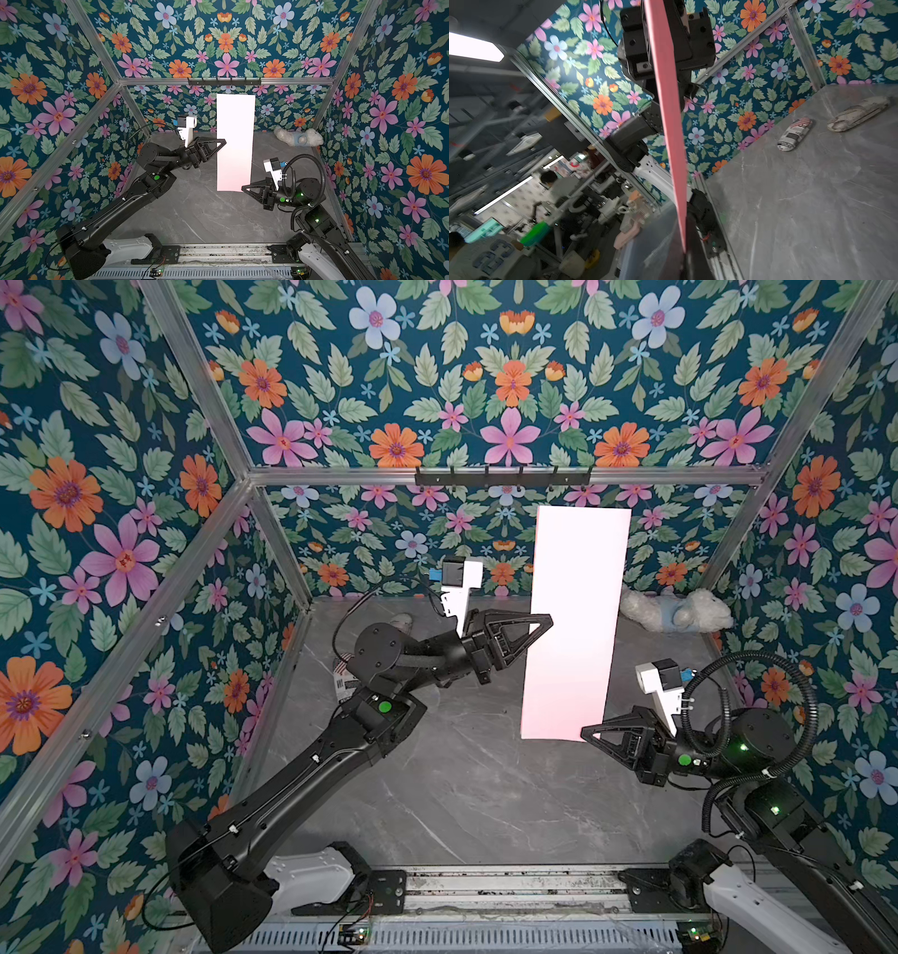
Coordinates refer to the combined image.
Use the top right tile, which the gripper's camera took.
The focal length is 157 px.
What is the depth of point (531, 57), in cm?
65.1
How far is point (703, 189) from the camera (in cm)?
75.4
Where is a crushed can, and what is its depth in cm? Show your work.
Position in the image: (793, 136)
Endpoints: (781, 150), (808, 118)
Size in pixels = sqrt((808 - 781)^2 + (150 - 118)^2) = 42 px
Physical size ≈ 16.7 cm
Distance = focal length * physical size / size in pixels = 157 * 16.7 / 42 = 62.4 cm
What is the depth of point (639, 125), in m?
0.35
